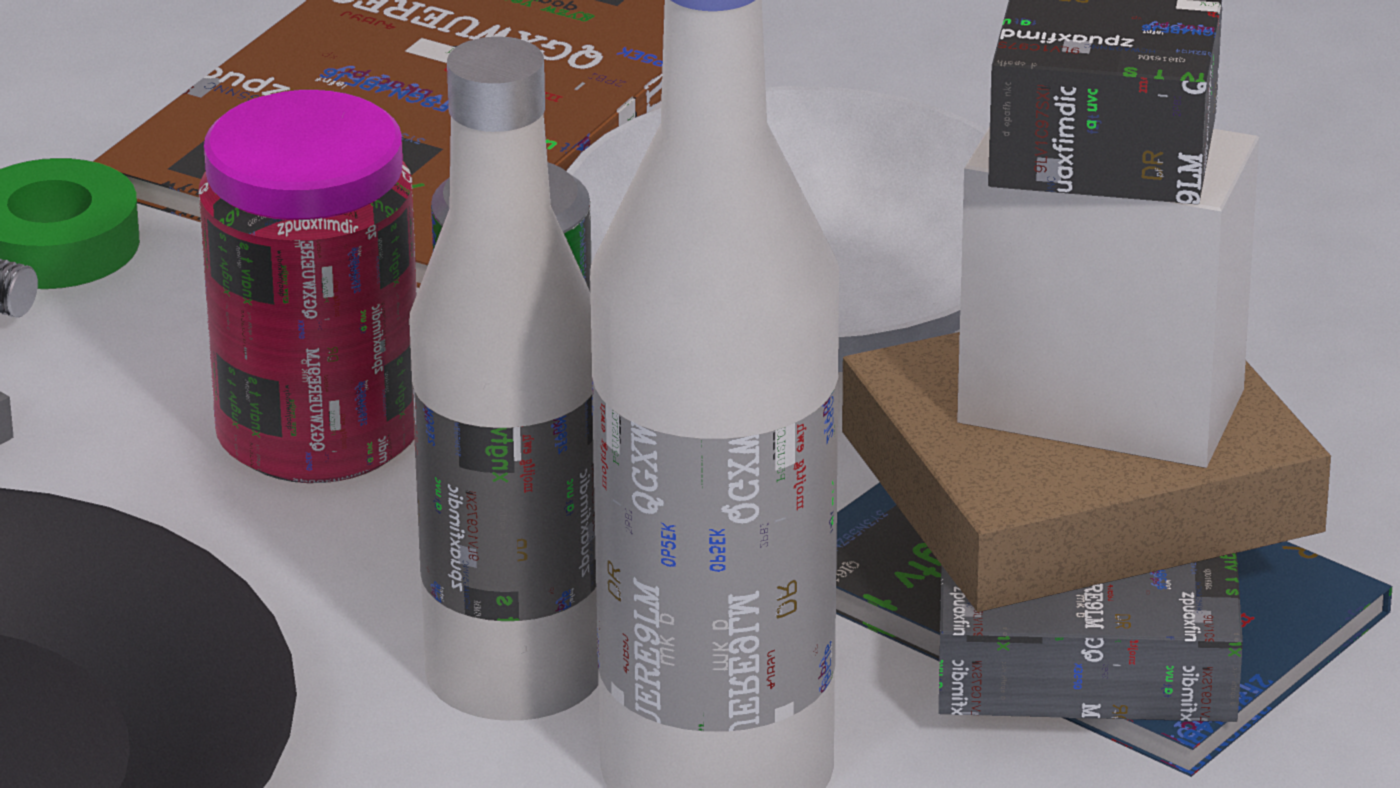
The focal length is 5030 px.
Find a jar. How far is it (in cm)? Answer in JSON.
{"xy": [309, 285], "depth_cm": 172.1}
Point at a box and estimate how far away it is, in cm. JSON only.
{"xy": [1105, 97], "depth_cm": 157.1}
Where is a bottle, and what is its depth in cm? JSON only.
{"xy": [504, 412], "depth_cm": 158.8}
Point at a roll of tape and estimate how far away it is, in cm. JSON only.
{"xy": [67, 220], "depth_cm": 188.9}
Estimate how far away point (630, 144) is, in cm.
189.6
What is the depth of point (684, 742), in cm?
158.5
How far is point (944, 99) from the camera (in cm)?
200.1
